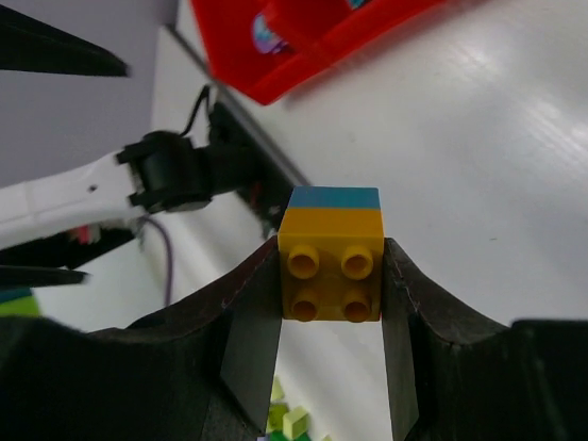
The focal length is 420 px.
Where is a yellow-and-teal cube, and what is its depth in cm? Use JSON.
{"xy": [332, 239], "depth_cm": 12.5}
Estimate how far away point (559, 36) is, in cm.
25.5
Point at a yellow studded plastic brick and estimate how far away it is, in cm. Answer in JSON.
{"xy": [296, 418], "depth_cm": 60.4}
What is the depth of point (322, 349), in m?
0.541
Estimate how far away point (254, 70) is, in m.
0.440
